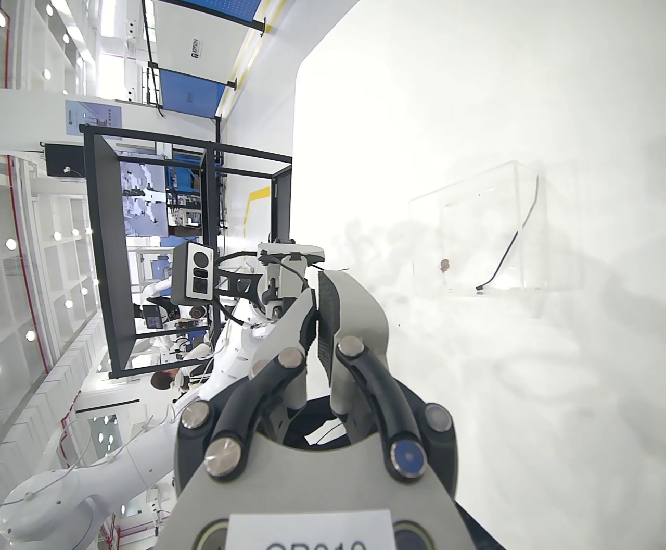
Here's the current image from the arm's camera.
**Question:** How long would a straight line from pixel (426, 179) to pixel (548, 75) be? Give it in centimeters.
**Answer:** About 12.9 centimeters, straight-line.

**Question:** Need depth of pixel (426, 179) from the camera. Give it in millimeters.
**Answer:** It's 272 millimeters away.

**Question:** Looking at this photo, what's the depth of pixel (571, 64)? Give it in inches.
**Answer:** It's 6.0 inches away.

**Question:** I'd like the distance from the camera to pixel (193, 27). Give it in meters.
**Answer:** 2.193 meters.

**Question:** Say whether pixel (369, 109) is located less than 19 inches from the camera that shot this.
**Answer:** Yes

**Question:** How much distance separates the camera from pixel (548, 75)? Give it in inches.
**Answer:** It's roughly 6.5 inches from the lens.

